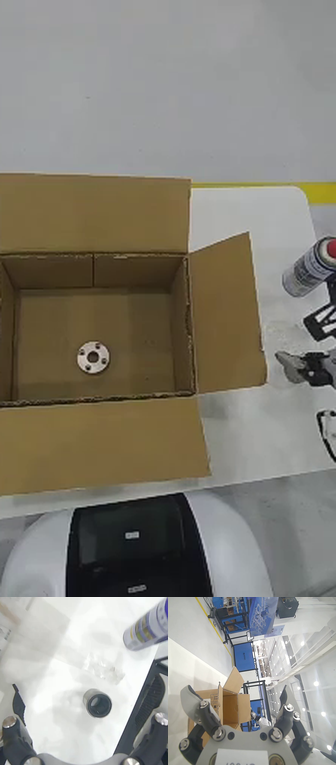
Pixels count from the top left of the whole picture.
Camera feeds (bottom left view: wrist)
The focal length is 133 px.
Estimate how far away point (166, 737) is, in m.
0.072
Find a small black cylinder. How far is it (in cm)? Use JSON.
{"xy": [97, 703], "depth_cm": 27.4}
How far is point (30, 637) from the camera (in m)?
0.305
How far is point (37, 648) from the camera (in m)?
0.307
